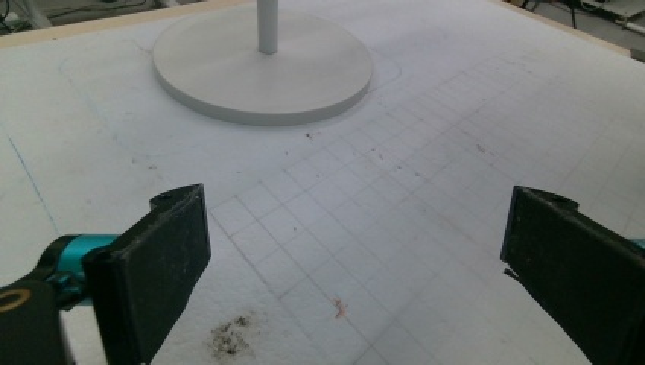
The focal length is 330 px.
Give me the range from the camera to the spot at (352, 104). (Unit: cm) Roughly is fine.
29 cm
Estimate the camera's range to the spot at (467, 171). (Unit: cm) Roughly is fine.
26 cm
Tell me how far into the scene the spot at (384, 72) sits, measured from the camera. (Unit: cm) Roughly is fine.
35 cm
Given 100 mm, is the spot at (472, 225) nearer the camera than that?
No
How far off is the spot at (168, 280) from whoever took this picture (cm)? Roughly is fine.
7 cm
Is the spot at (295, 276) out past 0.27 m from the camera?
No
